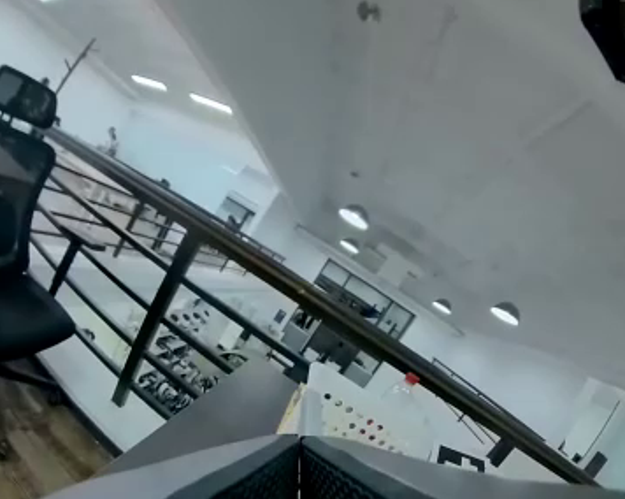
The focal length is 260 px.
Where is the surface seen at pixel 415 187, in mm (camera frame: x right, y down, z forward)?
(1764, -1112, 4539)

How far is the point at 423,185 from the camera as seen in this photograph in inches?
171.74

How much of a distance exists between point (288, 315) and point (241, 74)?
6.741 meters

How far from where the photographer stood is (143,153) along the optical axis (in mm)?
5512

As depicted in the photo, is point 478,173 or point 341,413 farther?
point 478,173

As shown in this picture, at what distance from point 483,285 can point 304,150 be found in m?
4.722

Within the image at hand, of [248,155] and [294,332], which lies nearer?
[248,155]

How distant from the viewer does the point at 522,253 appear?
12.887 feet

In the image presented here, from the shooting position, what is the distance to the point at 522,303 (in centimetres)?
474.9

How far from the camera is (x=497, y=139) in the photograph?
9.434 feet

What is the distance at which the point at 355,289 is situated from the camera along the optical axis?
7.662 metres

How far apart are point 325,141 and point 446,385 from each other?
4542mm

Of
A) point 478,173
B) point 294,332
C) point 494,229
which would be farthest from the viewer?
point 294,332

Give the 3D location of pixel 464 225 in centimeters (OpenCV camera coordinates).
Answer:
(269.1, -49.5, 448.6)

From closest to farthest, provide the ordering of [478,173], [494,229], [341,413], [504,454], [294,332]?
[341,413] < [504,454] < [478,173] < [494,229] < [294,332]

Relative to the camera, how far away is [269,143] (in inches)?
150.93

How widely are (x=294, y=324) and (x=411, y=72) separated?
23.299 ft

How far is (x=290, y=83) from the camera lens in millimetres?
3060

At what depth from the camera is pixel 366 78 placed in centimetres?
320.4

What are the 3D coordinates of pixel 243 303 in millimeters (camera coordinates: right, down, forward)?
(-2168, 1636, 7974)

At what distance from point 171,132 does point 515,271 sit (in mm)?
7712

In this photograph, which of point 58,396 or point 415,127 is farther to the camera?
point 415,127

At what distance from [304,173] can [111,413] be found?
5.034 m
